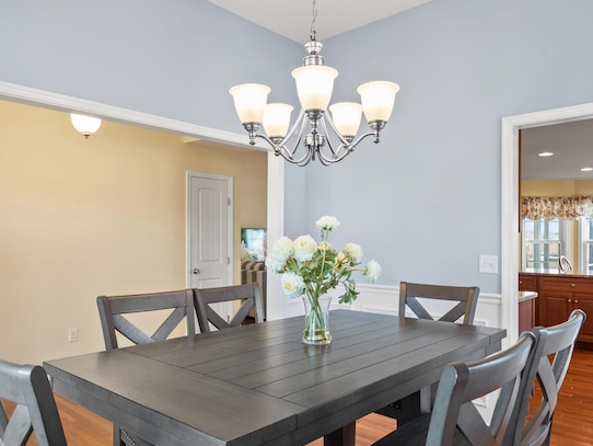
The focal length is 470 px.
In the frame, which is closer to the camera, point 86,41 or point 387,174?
point 86,41

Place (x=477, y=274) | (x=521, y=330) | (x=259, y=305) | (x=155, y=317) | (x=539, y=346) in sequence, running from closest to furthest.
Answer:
(x=539, y=346) < (x=259, y=305) < (x=477, y=274) < (x=521, y=330) < (x=155, y=317)

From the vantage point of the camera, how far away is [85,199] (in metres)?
4.48

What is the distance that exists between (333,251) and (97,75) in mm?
1865

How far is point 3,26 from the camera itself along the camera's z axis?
2.42m

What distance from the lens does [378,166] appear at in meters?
3.71

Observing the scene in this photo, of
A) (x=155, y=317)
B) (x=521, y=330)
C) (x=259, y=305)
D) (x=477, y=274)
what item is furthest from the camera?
(x=155, y=317)

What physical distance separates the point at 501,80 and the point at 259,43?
6.03 feet

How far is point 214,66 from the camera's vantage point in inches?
134

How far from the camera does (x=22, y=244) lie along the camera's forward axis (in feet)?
13.3

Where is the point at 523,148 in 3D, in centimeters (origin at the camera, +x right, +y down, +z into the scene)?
(295, -97, 612)

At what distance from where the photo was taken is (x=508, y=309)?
117 inches

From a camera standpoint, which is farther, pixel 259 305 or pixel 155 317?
pixel 155 317

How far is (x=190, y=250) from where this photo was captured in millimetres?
5435

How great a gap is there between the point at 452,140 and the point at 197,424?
2.79m

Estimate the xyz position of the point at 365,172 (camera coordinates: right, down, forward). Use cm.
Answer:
(56, -40, 378)

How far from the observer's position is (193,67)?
3.27 meters

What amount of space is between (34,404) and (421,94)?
10.4ft

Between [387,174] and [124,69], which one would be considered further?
[387,174]

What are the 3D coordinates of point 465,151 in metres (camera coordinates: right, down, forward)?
(1.16, -0.49, 3.22)

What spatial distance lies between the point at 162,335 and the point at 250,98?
115 centimetres

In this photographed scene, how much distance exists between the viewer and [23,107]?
13.4 feet

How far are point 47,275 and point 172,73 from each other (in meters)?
2.29
